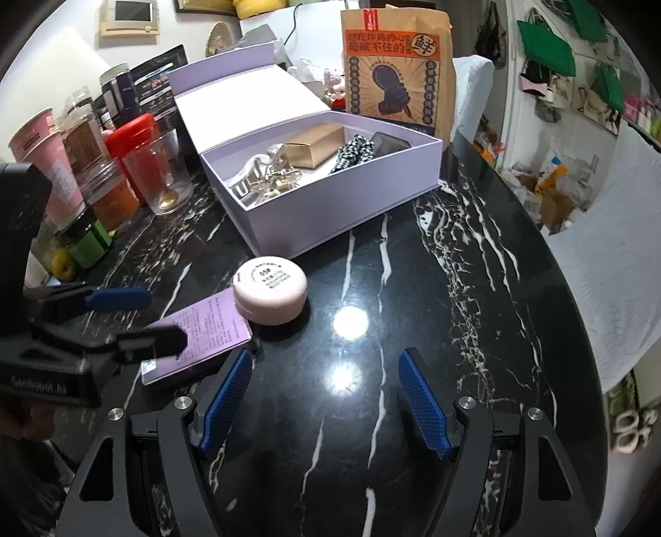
1. How far does the camera sit from the point at column 280, row 445? Round it. Don't use digits.
Five inches.
2. Quick one: depth of the point at column 307, row 105? Round it. Don't use digits.
Fourteen inches.
3. If I'm looking through this camera, how far away is the point at column 146, row 132? Round it. Don't use digits.
Eleven inches.
4. Tell me: the point at column 376, row 399 or the point at column 335, row 199, which is nearer the camera?
The point at column 376, row 399.
